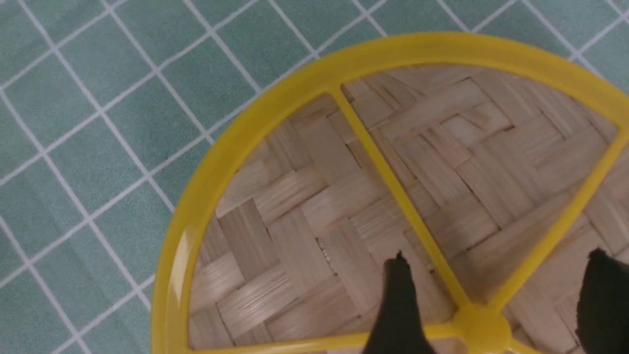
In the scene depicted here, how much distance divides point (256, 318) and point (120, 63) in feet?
0.68

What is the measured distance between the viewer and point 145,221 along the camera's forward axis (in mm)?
283

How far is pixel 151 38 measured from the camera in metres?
0.31

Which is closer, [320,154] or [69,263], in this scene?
[320,154]

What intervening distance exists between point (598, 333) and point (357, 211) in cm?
13.6

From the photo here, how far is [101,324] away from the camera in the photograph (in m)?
0.26

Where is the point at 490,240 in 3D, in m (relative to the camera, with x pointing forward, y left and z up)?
(0.220, -0.082, -0.027)

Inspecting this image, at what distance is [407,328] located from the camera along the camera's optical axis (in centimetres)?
8.4

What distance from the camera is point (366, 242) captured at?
0.731 ft

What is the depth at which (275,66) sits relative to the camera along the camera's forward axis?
12.03 inches

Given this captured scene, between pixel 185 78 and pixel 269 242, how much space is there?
146 mm

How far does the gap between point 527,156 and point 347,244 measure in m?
0.10

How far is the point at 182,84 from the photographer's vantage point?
305mm

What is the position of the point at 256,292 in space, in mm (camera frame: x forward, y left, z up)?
(221, 33, -53)

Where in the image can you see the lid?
(319,207)

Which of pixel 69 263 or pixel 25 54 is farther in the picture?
pixel 25 54

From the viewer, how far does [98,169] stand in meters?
0.29

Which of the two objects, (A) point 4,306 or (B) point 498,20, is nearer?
(A) point 4,306
